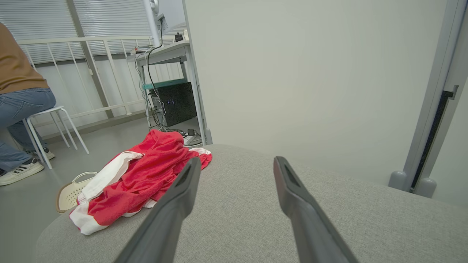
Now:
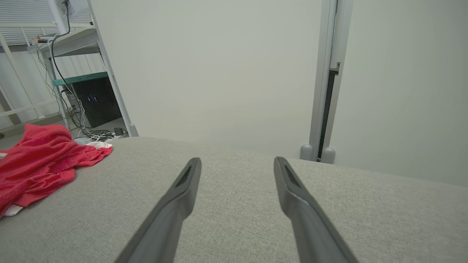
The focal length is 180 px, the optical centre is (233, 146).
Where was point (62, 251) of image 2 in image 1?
[206, 250]
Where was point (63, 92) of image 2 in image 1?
[149, 94]
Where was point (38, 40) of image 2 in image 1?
[136, 51]
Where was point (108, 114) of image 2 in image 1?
[181, 115]
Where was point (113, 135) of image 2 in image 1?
[186, 135]
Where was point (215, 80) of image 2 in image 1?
[298, 94]
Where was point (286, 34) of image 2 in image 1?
[392, 52]
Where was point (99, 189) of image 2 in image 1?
[217, 195]
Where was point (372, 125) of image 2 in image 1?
out of view
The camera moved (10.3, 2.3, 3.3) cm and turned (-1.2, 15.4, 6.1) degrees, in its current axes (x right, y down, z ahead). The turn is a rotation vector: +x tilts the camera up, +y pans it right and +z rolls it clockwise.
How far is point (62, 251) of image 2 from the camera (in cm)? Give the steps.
Match in image 1: (206, 250)
Lens distortion: too large to triangulate
Estimated depth ≈ 18.4 cm
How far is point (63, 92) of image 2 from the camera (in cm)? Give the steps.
Match in image 1: (149, 94)
Lens distortion: too large to triangulate
Estimated depth ≈ 167.2 cm
